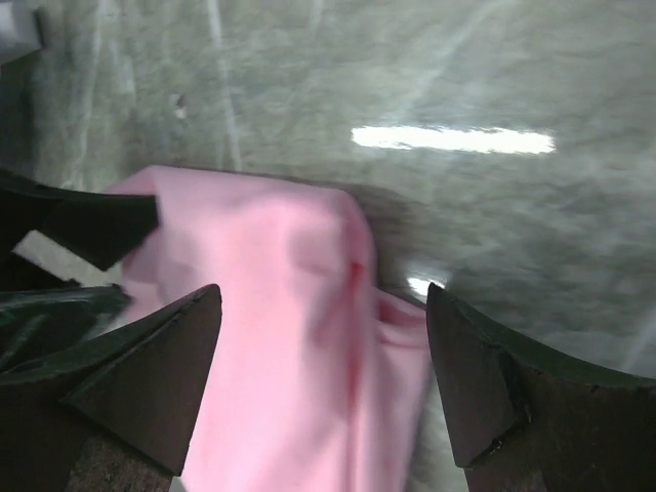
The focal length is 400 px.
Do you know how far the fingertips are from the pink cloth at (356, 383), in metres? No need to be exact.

0.04 metres

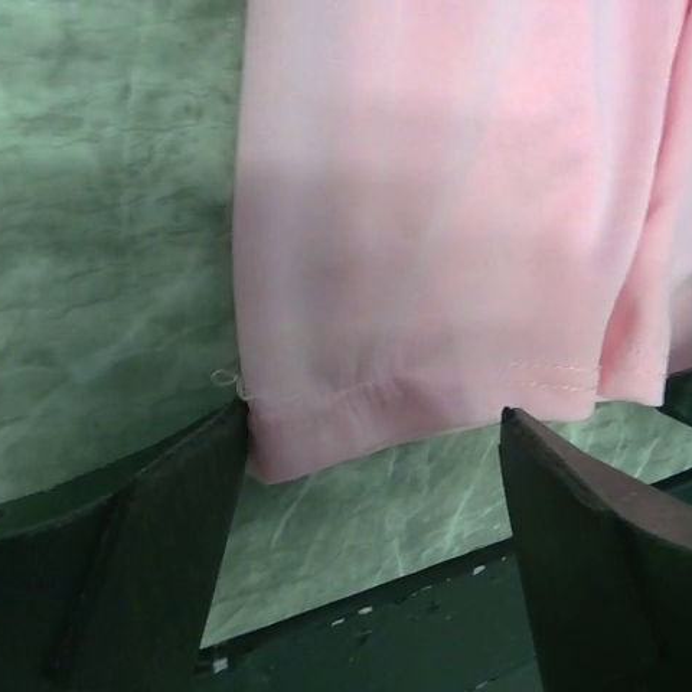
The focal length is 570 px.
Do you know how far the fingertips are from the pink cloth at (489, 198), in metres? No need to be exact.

0.08 metres

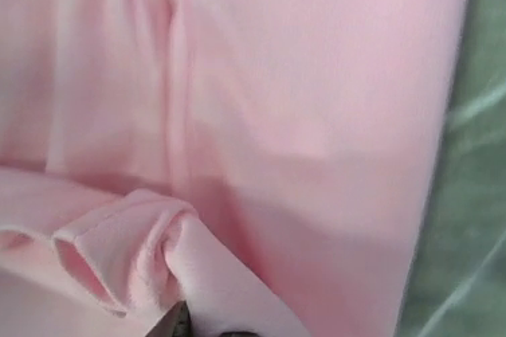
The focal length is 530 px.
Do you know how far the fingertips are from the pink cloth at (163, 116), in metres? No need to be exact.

0.07 metres

